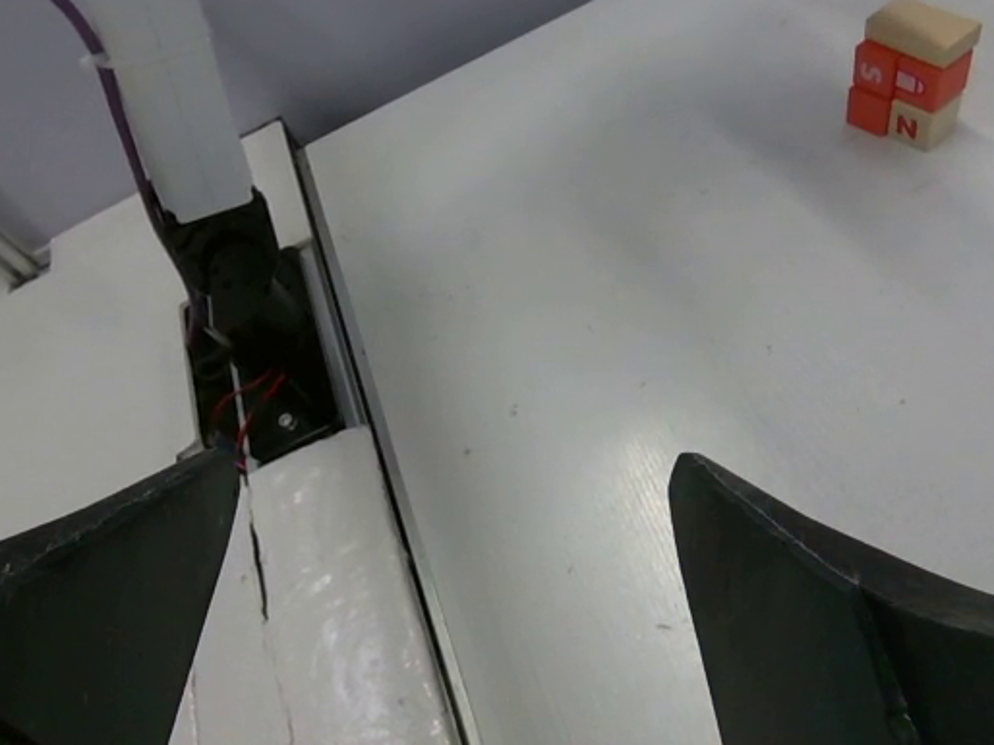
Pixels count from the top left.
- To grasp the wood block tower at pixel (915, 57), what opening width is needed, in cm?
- Approx. 6.7cm.
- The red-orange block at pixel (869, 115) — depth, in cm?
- Approx. 51.3cm.
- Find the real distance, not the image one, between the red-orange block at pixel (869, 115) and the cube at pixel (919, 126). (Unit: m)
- Approx. 0.035m.
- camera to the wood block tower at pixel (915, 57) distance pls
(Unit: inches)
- Approx. 18.1in.
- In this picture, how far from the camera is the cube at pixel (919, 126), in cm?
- Approx. 48.9cm.
